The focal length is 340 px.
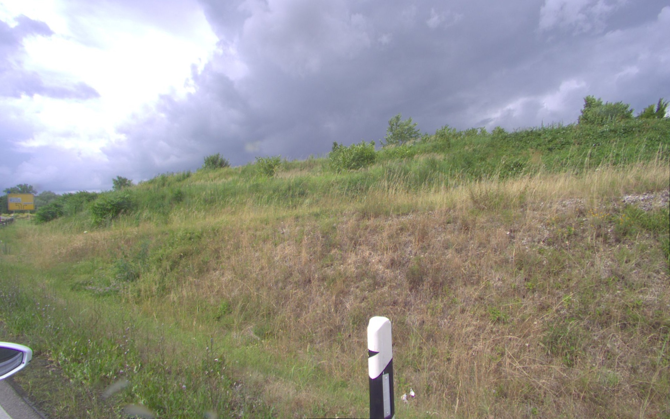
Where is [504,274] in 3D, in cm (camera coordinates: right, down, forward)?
(255, 86, 516)

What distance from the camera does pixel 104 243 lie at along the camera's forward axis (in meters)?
12.1

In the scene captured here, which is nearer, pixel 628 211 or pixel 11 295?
pixel 628 211

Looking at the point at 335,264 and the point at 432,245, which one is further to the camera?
the point at 335,264

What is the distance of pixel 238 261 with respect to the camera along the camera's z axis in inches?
323

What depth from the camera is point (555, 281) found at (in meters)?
4.71

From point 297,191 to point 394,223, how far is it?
390 inches

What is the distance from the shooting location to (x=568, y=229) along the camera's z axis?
551 cm

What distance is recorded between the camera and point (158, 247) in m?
10.4

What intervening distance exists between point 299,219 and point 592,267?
6883 mm

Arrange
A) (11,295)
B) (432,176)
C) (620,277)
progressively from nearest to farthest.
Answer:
(620,277) < (11,295) < (432,176)

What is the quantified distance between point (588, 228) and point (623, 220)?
0.44 meters

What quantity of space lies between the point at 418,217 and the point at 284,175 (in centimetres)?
1529

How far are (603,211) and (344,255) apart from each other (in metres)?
4.43

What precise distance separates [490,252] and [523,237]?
64 centimetres

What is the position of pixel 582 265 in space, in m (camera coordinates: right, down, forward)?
(3.48, 0.67, 4.81)

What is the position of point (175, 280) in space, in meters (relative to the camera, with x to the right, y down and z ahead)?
(-3.88, 1.52, 8.33)

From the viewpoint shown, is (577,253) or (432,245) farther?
(432,245)

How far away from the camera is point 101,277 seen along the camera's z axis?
918 centimetres

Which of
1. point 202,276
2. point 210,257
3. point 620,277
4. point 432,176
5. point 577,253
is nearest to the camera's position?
point 620,277

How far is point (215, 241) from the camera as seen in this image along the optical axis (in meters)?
9.54

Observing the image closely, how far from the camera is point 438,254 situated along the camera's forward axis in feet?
19.2

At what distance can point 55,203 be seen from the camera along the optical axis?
57.6m
